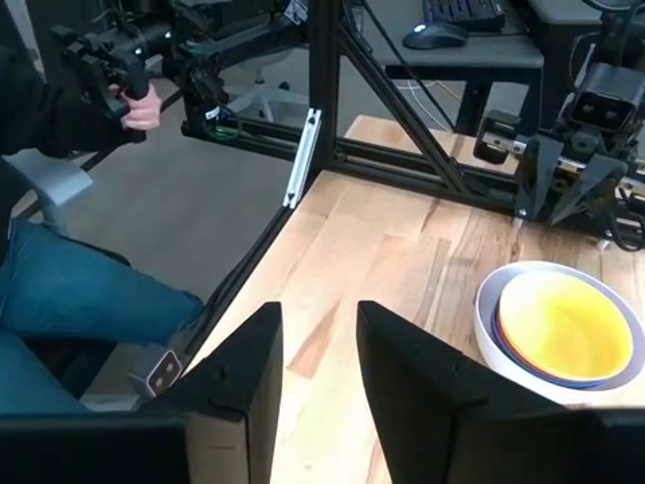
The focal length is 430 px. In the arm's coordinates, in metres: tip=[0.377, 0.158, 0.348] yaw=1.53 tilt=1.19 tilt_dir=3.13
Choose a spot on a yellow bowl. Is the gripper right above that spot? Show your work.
Yellow bowl: pixel (563, 330)
Spot straight below the gripper: below the picture
Error right in the picture: about 0.262 m
Error up in the picture: about 0.200 m
Picture right, in the arm's axes = (cos(yaw), sin(yaw)) = (cos(1.53), sin(1.53)) = (0.041, 0.999)
Picture up, in the arm's axes = (-sin(yaw), cos(yaw)) = (-0.999, 0.041)
Move = error right * picture right + error up * picture up = 0.262 * (0.041, 0.999) + 0.200 * (-0.999, 0.041) = (-0.189, 0.270) m
Goal = tip + move = (0.377, 0.158) + (-0.189, 0.270) = (0.188, 0.428) m
Distance to move = sqrt((-0.189)^2 + 0.270^2) = 0.330 m
Lined up (within 0.02 m)? 0.330 >= 0.02, so no
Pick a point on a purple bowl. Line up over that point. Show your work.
Purple bowl: pixel (496, 327)
Spot straight below the gripper: below the picture
Error right in the picture: about 0.200 m
Error up in the picture: about 0.211 m
Picture right, in the arm's axes = (cos(yaw), sin(yaw)) = (cos(1.53), sin(1.53)) = (0.041, 0.999)
Picture up, in the arm's axes = (-sin(yaw), cos(yaw)) = (-0.999, 0.041)
Move = error right * picture right + error up * picture up = 0.200 * (0.041, 0.999) + 0.211 * (-0.999, 0.041) = (-0.203, 0.208) m
Goal = tip + move = (0.377, 0.158) + (-0.203, 0.208) = (0.174, 0.366) m
Distance to move = sqrt((-0.203)^2 + 0.208^2) = 0.291 m
Already lined up (within 0.02 m)? 0.291 >= 0.02, so no
